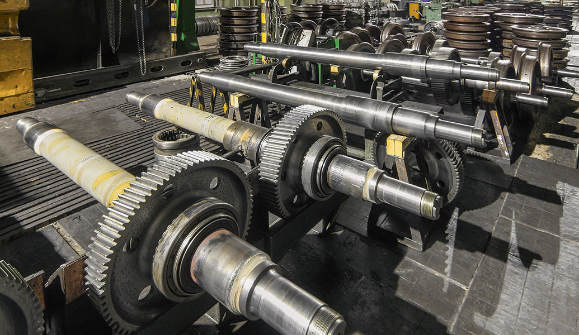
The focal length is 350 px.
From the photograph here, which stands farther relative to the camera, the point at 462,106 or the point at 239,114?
the point at 462,106

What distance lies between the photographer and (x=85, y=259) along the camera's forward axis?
4.03 ft

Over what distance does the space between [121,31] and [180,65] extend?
1.22 meters

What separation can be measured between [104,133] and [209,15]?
34.7 ft

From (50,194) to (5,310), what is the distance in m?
2.66

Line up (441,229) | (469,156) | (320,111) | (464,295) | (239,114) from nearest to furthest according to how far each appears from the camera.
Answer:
(320,111), (464,295), (441,229), (239,114), (469,156)

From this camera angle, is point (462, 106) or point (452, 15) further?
point (452, 15)

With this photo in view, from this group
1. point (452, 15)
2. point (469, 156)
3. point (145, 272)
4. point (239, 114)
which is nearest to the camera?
point (145, 272)

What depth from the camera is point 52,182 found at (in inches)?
133

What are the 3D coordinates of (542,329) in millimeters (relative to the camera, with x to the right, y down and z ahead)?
(1479, 948, 2068)

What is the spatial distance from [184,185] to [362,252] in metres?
1.81

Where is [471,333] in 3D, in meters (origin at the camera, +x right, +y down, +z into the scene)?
(1.05, 0.96, 2.05)

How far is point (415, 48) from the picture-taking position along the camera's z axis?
5043 mm

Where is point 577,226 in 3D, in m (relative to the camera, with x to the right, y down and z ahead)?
(2.44, 0.50, 3.00)

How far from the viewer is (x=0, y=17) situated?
437cm

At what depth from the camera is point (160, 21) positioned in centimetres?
666

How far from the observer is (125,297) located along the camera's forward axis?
4.20 feet

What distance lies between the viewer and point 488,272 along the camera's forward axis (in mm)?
2498

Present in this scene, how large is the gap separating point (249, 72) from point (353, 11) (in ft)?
25.0

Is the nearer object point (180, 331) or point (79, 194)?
point (180, 331)

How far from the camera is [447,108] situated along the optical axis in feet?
17.3

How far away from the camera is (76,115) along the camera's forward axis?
472 centimetres

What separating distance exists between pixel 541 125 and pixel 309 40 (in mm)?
3673
